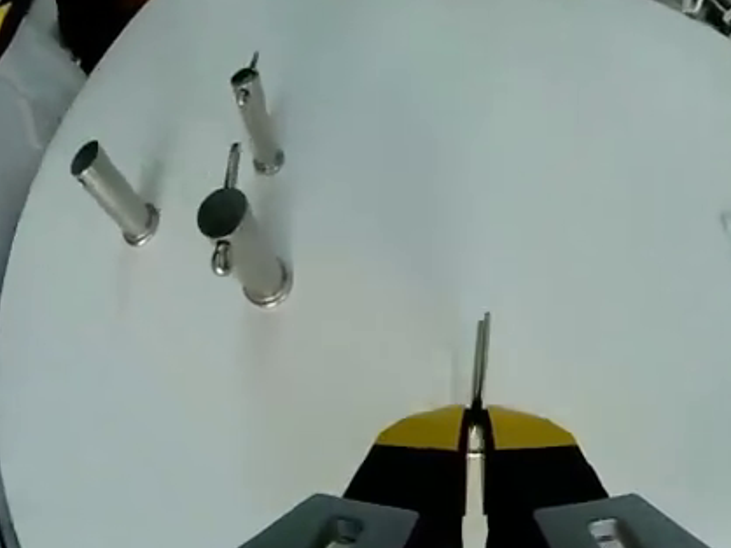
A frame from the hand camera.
[request] how far away is the thin silver loose cotter pin at column 478, row 359 from the camera in this shot
Report lengths in inches. Answer in a sentence.
[reply] It's 6.5 inches away.
[request] Looking from the camera, how much further away is point column 305, row 86 than point column 660, row 366, in inches? Tell me briefly.
[reply] Just about 3.1 inches.
[request] What's the distance from my viewpoint to point column 299, row 422, in inches? Tell me briefly.
[reply] 6.2 inches.
